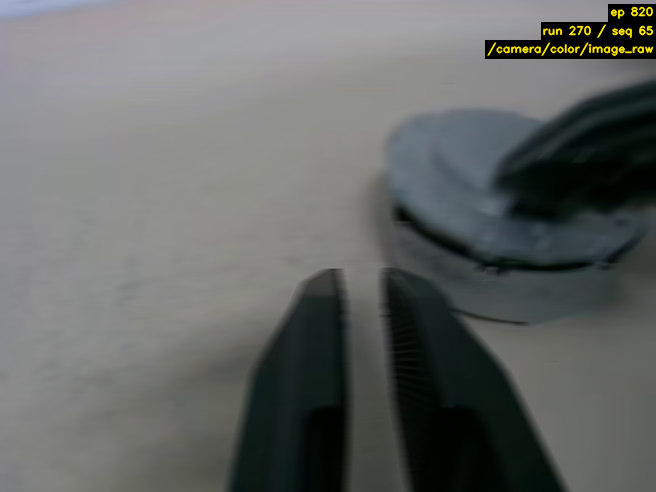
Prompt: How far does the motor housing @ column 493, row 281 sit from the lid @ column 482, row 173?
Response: I get 3.3 cm.

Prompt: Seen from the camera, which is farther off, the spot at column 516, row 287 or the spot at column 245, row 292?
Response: It's the spot at column 245, row 292.

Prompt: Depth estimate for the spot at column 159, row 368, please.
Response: Roughly 12.9 cm from the viewpoint.

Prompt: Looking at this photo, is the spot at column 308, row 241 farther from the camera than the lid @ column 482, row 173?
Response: Yes

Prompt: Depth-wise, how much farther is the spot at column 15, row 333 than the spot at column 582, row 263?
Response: Roughly 2.3 cm farther from the camera.

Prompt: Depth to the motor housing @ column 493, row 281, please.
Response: Depth: 12.2 cm.

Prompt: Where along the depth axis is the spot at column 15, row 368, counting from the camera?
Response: About 13.0 cm.

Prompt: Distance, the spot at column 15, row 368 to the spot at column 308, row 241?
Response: It's about 11.0 cm.

